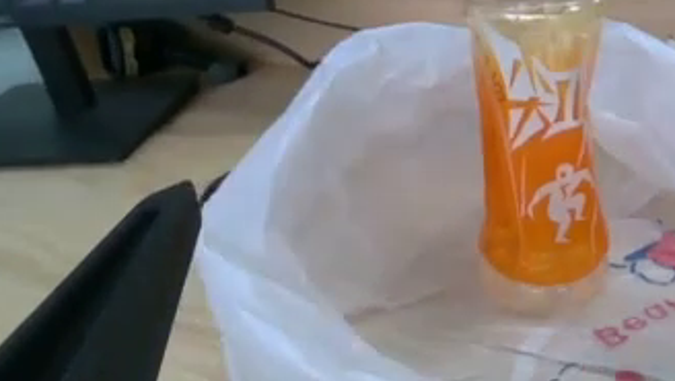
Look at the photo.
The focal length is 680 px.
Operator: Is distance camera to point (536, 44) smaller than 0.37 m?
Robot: yes
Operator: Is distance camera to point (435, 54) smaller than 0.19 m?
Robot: no
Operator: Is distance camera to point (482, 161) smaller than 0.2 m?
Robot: no
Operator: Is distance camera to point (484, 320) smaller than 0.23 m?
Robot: no
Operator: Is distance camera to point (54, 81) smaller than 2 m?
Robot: yes
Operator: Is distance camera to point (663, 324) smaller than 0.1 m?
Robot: no
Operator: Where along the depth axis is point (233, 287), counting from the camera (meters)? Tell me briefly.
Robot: Point (233, 287) sits 0.260 m from the camera.
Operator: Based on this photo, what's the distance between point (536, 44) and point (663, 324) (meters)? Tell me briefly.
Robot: Between point (536, 44) and point (663, 324), the distance is 0.156 m.
